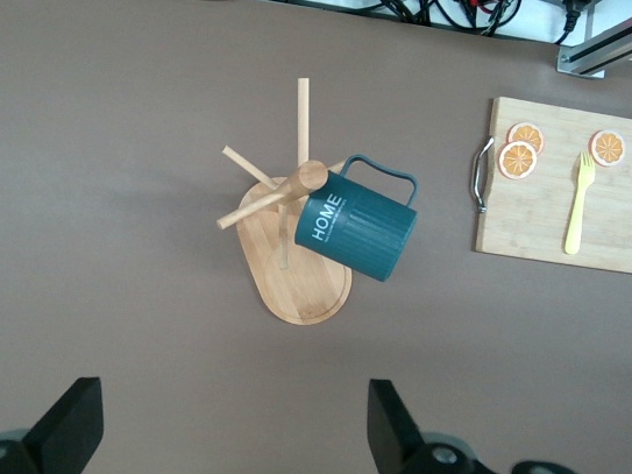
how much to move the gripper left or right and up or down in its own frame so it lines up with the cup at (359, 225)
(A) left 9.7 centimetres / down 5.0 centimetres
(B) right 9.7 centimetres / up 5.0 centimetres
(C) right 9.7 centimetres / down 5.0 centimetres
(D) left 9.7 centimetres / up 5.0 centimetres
(B)
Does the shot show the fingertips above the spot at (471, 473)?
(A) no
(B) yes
(B)
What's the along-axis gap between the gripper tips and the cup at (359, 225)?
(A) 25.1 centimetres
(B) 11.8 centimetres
(A)
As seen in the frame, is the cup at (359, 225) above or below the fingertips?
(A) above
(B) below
(A)
